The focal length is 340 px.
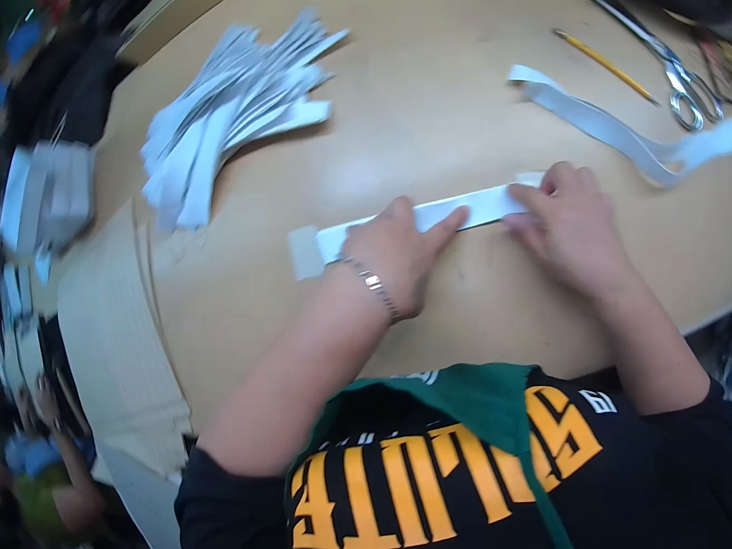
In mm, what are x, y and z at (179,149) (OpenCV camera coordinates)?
(-242, -151, 361)

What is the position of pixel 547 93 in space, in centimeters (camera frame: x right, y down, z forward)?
(17.2, -18.1, 26.4)

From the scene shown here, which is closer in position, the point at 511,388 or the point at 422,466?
the point at 422,466

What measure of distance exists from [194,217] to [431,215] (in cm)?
29.4

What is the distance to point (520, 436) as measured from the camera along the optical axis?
0.172 meters

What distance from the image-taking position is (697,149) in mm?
217

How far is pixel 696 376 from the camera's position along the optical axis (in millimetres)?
171

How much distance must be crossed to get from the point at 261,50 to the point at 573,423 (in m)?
0.487

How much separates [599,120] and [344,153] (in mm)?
267

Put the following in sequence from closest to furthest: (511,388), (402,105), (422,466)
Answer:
(422,466)
(511,388)
(402,105)

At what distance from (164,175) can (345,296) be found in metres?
0.337

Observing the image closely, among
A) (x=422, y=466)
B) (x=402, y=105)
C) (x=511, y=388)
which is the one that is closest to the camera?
(x=422, y=466)

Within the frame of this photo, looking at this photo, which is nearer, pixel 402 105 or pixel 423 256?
pixel 423 256

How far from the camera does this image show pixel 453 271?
0.322m

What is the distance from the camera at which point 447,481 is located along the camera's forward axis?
0.172 meters

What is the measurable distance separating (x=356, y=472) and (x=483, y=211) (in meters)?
0.246

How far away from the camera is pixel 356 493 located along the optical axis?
0.175 m

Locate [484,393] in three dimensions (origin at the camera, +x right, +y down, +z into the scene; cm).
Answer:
(8.5, 9.0, 22.9)

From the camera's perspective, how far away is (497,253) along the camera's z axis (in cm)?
31.1

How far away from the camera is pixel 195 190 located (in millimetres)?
368

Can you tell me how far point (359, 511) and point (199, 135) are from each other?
15.95 inches

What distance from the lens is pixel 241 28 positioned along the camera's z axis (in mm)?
351

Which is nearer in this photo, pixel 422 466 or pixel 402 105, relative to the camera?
pixel 422 466
